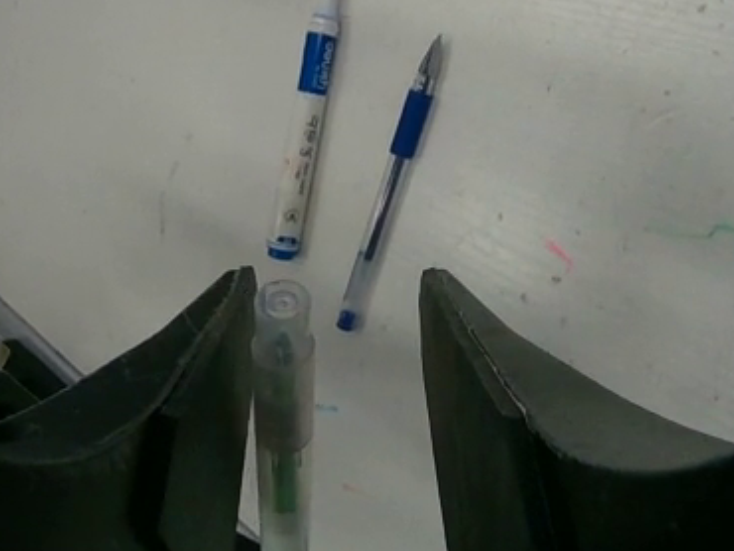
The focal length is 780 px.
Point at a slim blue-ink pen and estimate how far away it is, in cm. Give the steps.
Position in the image: (417, 102)
Endpoints: (344, 330), (439, 36)
Span in pixels = sqrt((439 - 344)^2 + (330 - 36)^2) = 309 px
True span: about 13.7 cm
Distance = focal length * true span / span in pixels = 780 * 13.7 / 309 = 34.6 cm
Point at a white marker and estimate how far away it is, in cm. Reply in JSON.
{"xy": [324, 22], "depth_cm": 35.7}
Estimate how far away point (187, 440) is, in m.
0.086
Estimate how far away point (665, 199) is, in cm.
27.4
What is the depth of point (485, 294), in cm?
31.6
